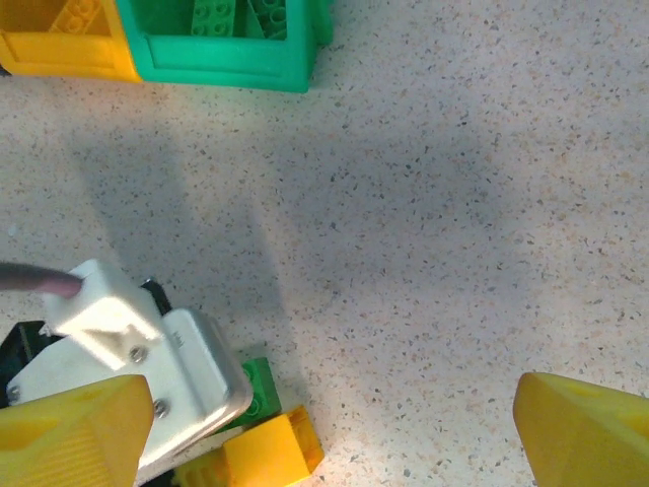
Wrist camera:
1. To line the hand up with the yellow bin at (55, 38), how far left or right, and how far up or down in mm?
187 left, then 82 up
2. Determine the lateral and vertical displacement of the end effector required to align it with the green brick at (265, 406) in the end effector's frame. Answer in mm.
35 left, then 100 down
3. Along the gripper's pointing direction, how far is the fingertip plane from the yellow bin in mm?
235
